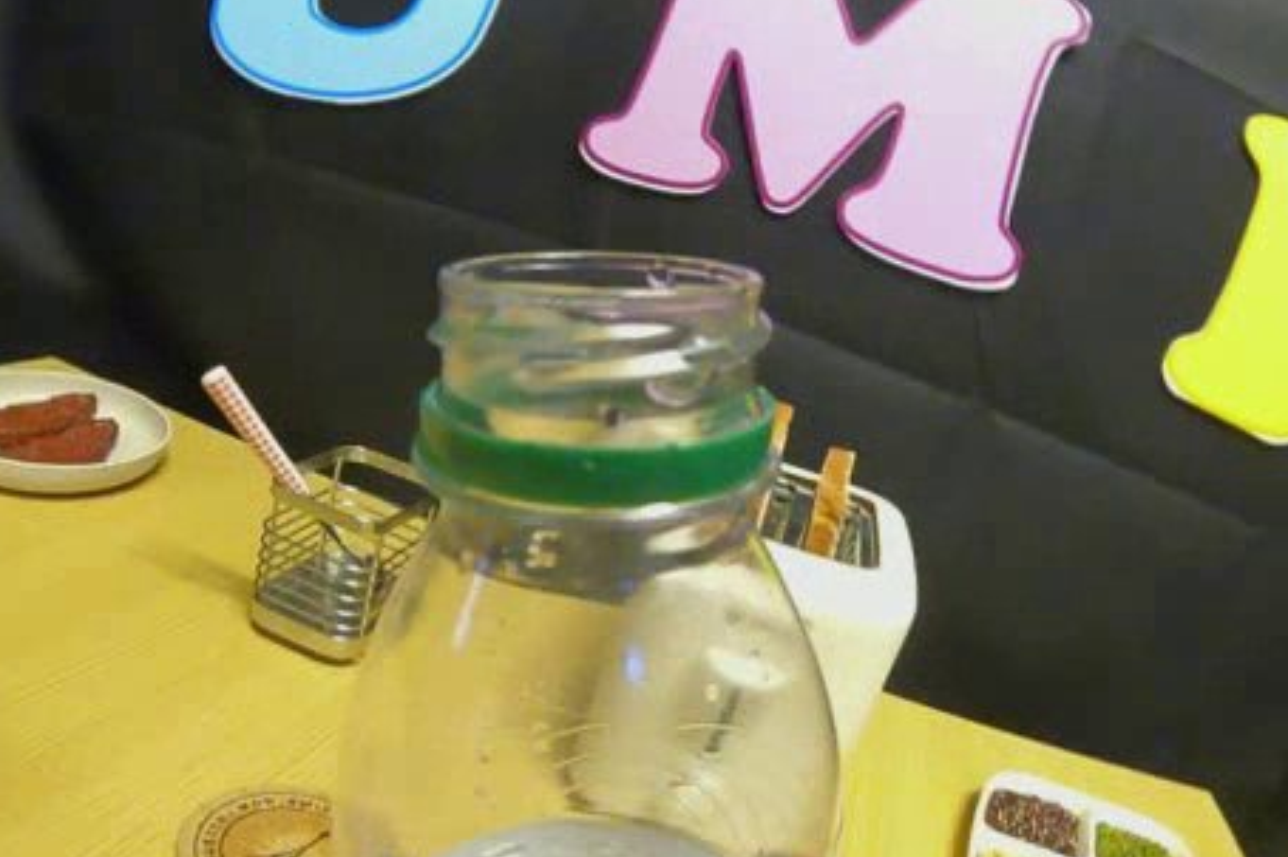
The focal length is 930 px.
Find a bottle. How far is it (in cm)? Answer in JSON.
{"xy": [583, 756], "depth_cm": 8.7}
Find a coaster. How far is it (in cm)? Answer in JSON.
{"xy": [256, 841], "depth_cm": 33.1}
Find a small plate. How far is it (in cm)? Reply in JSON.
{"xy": [4, 387], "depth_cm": 67.3}
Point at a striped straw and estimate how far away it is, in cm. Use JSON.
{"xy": [304, 486], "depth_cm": 45.7}
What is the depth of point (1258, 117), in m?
0.54
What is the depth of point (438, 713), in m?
0.09
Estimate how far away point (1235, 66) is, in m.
0.53
